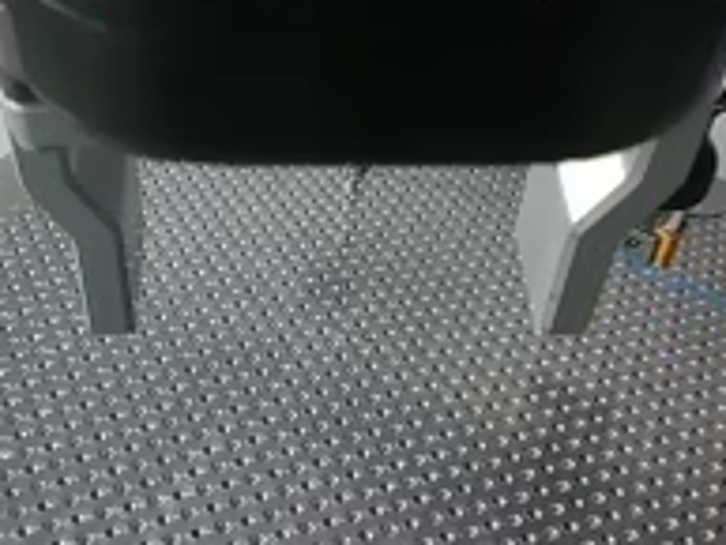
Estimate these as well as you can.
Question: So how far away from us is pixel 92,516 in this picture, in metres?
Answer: About 0.591 m.

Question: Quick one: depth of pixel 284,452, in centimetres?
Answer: About 65.5 cm.

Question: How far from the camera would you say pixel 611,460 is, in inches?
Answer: About 27.5 in.

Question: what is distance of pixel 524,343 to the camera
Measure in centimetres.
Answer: About 78.3 cm.

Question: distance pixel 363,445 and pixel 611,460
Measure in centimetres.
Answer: About 14.9 cm.

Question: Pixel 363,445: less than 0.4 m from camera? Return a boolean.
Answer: False

